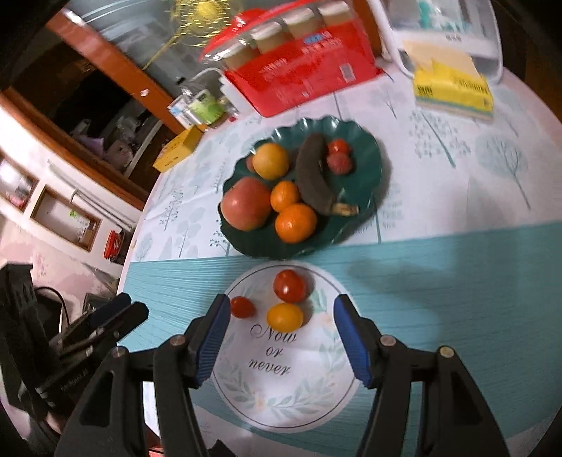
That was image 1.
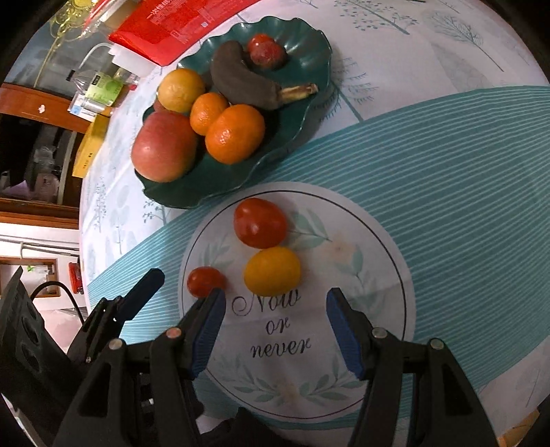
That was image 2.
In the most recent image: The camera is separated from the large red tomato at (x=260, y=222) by 5 in.
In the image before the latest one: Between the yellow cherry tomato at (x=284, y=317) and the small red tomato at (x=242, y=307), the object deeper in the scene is the small red tomato.
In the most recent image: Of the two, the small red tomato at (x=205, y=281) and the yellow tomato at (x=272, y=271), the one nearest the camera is the yellow tomato.
